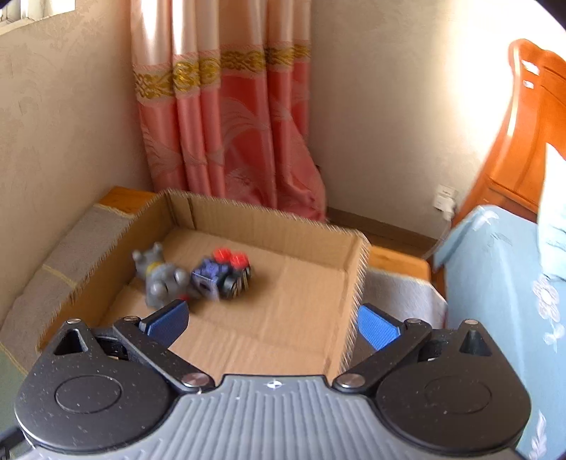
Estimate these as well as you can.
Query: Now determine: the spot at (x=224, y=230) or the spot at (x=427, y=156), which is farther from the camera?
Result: the spot at (x=427, y=156)
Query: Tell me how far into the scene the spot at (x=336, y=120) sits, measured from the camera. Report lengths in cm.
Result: about 86.2 centimeters
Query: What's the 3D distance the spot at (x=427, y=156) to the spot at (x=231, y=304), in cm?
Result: about 92.3 centimeters
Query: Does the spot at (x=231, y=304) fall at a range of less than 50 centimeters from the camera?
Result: yes
